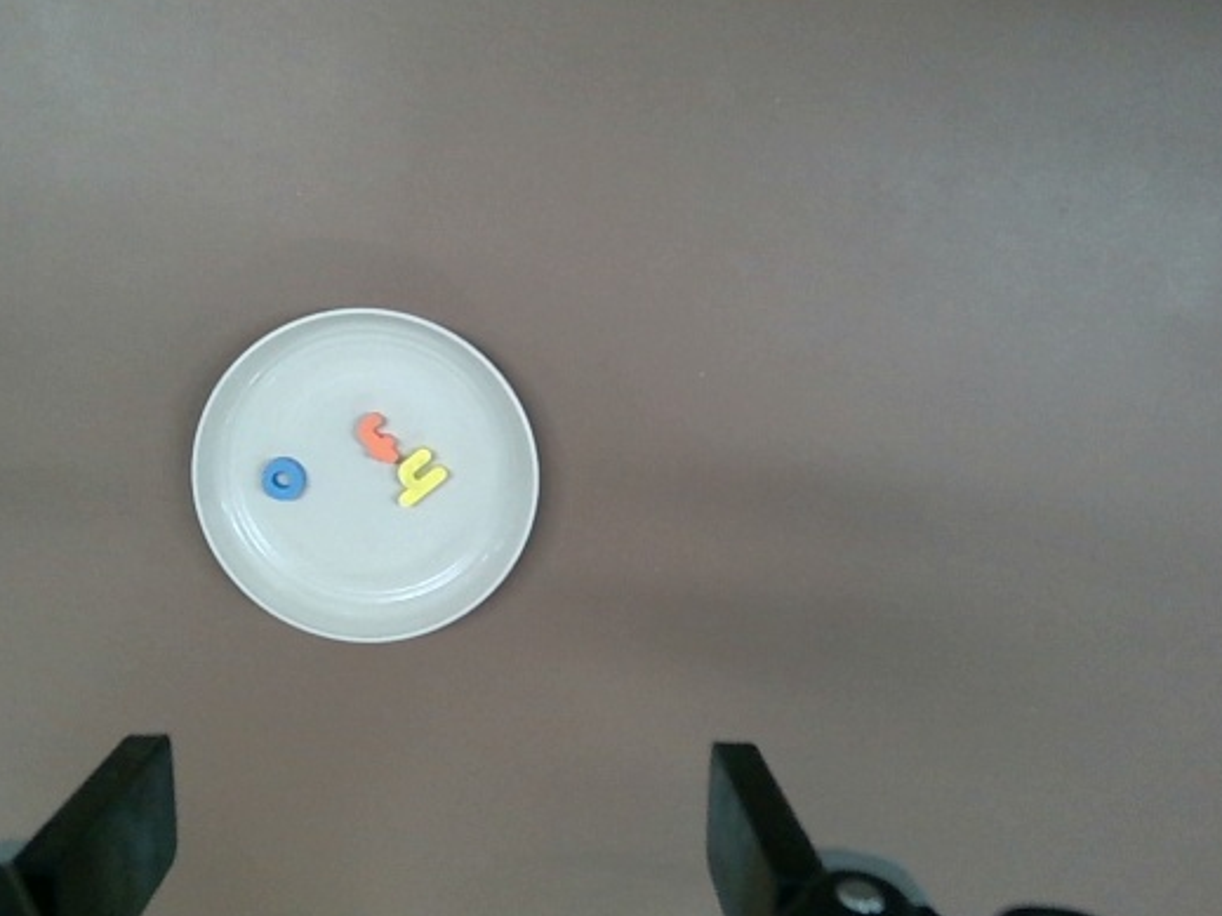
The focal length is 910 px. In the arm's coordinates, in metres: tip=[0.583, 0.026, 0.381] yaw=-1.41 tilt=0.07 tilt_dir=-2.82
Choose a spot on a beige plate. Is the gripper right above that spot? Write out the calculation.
Beige plate: pixel (319, 547)
Spot straight below the gripper: (477, 416)
Error right in the picture ≈ -0.098 m
Error up in the picture ≈ -0.079 m
Picture right, in the arm's axes = (cos(yaw), sin(yaw)) = (cos(-1.41), sin(-1.41)) = (0.160, -0.987)
Picture up, in the arm's axes = (-sin(yaw), cos(yaw)) = (0.987, 0.160)
Move = error right × picture right + error up × picture up = -0.098 × (0.160, -0.987) + (-0.079) × (0.987, 0.160) = (-0.094, 0.084) m
Target = tip + move = (0.583, 0.026) + (-0.094, 0.084) = (0.489, 0.110) m
Distance to move = √((-0.094)² + 0.084²) = 0.126 m
Lined up (within 0.02 m)? 0.126 ≥ 0.02, so no
